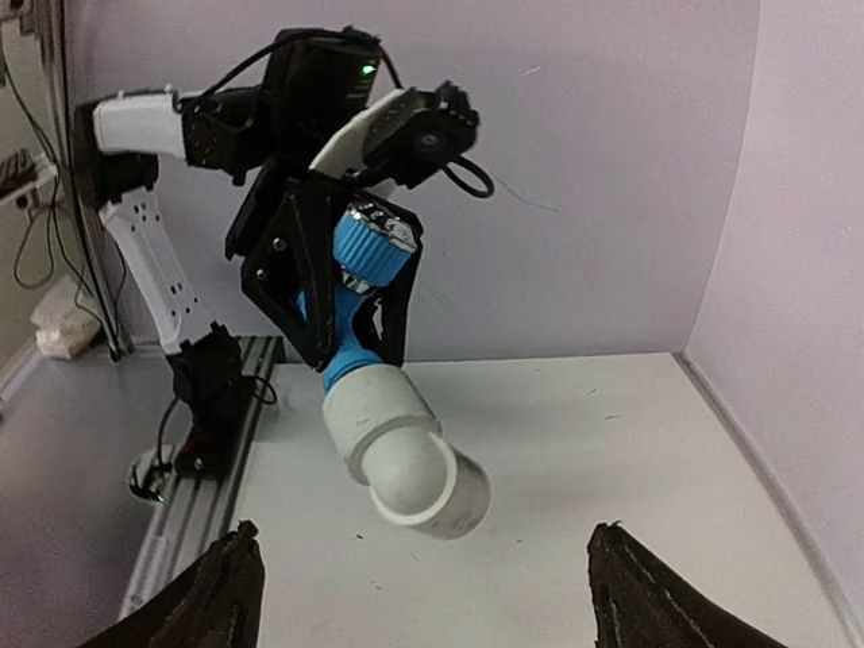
how far is the fitting at (400, 454) away from the gripper tips
I need it in centimetres. Roughly is fine. Don't use digits.

five centimetres

